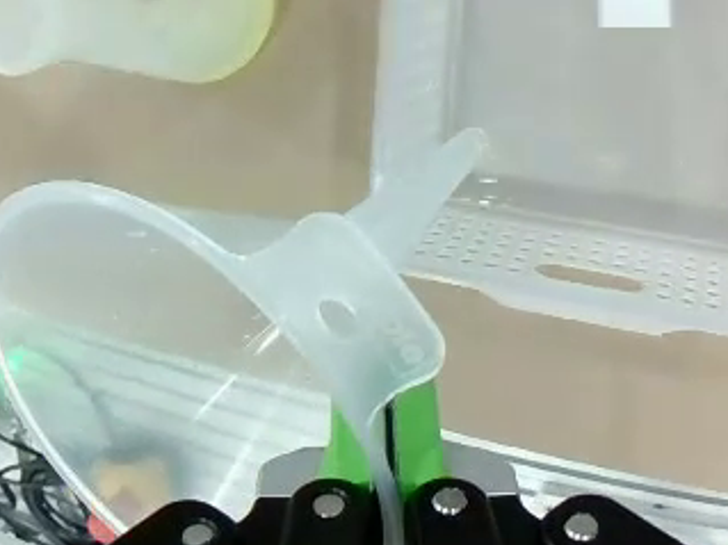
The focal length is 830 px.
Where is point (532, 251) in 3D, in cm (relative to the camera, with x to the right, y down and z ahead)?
(8.6, -1.0, 41.4)

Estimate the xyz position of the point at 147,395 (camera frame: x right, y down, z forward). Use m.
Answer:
(-0.048, 0.028, 0.181)

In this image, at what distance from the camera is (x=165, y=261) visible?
0.165 metres

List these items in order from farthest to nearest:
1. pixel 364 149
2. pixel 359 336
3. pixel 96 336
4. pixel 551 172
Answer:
pixel 364 149
pixel 551 172
pixel 96 336
pixel 359 336

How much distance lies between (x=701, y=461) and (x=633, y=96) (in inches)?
8.55

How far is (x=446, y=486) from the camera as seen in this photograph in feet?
0.357

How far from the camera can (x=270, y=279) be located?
4.91 inches

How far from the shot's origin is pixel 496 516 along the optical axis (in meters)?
0.109

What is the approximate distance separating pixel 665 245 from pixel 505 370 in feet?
0.396

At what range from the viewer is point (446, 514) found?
0.103 meters

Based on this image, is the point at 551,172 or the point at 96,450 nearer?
the point at 96,450

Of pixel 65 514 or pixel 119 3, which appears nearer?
pixel 119 3

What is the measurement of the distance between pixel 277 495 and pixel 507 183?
1.137 feet

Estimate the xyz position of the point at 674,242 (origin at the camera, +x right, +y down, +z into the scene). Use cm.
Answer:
(16.3, -1.3, 41.5)

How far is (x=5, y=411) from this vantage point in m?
0.887

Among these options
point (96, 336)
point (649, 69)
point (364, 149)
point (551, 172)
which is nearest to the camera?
point (96, 336)

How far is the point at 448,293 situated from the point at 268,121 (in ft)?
0.477

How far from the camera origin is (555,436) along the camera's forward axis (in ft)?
1.580

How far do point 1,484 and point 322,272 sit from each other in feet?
2.943

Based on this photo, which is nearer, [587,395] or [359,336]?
[359,336]

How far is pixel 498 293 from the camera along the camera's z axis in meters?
0.383

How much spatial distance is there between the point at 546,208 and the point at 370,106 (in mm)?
112

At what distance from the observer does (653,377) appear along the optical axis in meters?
0.446
